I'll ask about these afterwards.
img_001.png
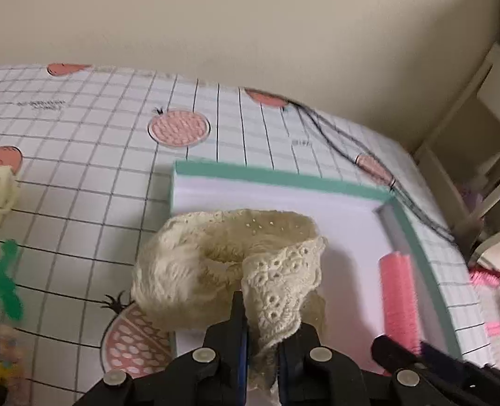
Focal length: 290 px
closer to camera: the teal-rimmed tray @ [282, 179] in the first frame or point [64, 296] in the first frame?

point [64, 296] in the first frame

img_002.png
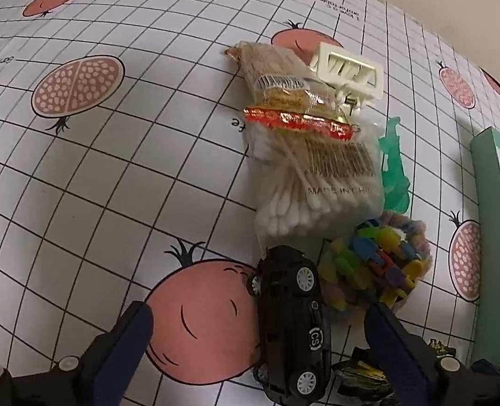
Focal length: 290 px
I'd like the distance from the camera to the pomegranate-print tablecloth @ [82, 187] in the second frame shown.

0.140 m

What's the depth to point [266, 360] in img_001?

0.088 m

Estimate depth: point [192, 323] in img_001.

0.121 m

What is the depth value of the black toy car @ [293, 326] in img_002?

0.107 m

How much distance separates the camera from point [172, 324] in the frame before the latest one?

0.122 m

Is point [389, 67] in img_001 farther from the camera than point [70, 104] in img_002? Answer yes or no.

yes

